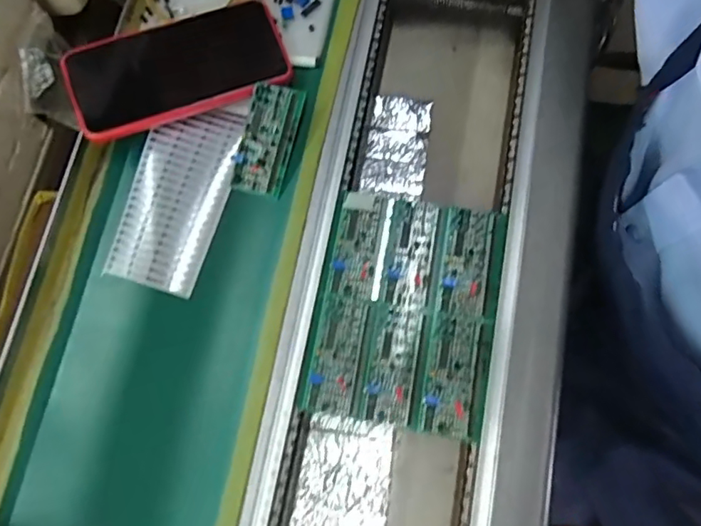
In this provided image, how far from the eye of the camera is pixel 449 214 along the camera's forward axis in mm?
414

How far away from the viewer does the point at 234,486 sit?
0.366 meters

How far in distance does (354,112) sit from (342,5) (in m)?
0.094

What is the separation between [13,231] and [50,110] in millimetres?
121

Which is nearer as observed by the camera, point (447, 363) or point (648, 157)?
point (648, 157)

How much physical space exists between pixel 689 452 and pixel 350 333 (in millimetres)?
296

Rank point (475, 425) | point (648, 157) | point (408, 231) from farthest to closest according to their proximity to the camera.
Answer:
point (408, 231)
point (475, 425)
point (648, 157)

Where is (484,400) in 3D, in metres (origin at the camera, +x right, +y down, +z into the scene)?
(0.092, 0.094, 0.375)

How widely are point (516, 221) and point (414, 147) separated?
171 mm

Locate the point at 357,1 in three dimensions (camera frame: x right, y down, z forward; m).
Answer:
(0.006, -0.222, 0.462)

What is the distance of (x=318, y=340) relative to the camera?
393 millimetres

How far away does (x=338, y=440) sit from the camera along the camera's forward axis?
1.531 feet

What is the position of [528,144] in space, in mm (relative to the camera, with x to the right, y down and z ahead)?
(138, -92, 421)

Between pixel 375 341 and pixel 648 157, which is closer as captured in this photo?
pixel 648 157

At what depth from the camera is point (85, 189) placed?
43.0 cm

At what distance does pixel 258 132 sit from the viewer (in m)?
0.414

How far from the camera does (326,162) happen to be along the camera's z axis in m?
0.424

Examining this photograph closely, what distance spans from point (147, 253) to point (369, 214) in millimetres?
169

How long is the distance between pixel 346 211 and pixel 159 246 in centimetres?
14.3

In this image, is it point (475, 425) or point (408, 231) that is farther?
point (408, 231)

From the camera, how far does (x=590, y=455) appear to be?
463 millimetres

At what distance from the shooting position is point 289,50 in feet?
1.440

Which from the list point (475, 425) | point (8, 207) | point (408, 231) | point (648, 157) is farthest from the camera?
point (8, 207)
